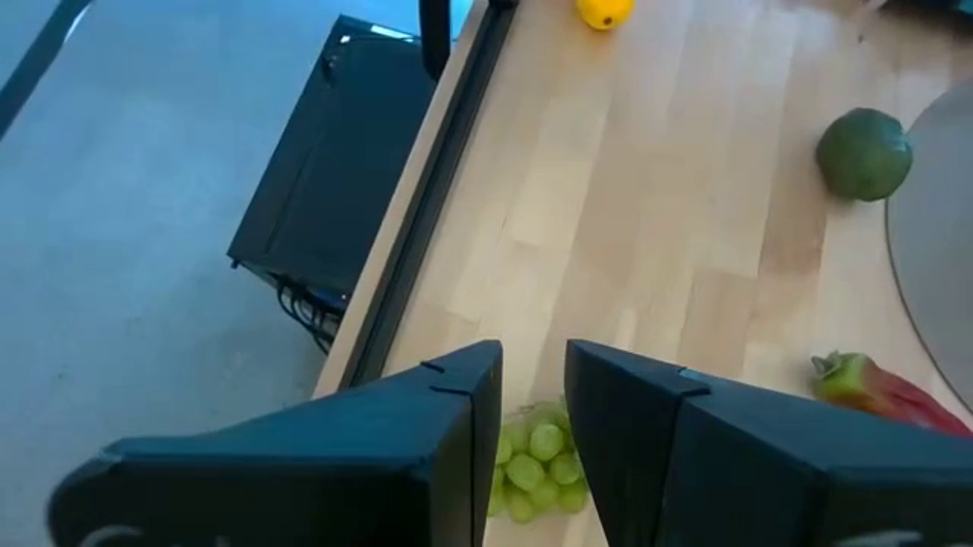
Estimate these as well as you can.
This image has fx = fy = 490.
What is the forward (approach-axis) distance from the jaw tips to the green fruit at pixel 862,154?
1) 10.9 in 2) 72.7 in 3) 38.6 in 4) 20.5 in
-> 1
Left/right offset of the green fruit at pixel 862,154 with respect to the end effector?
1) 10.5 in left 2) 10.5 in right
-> 2
